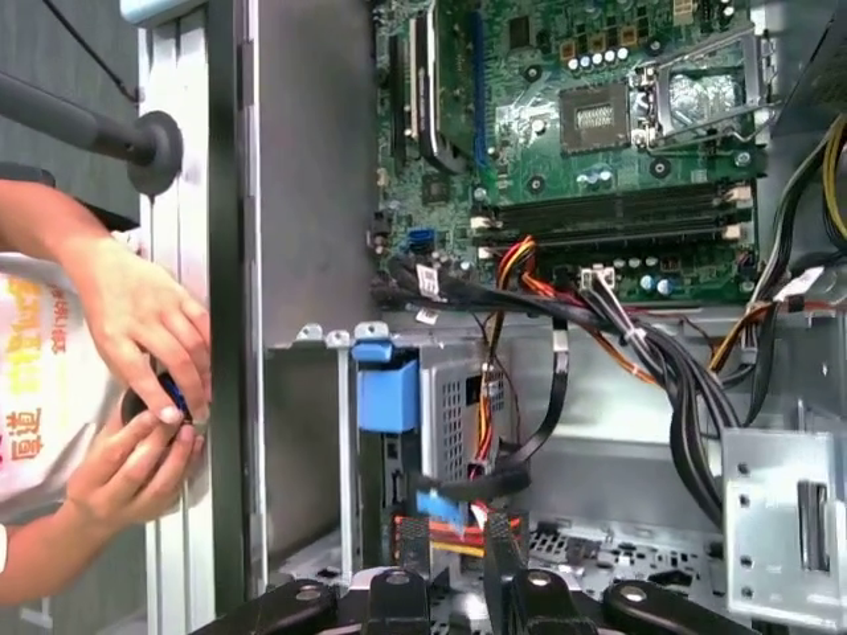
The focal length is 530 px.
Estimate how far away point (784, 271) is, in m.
0.283
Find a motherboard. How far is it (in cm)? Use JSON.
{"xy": [586, 126], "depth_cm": 32.9}
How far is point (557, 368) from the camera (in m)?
0.292
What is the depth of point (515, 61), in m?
0.350
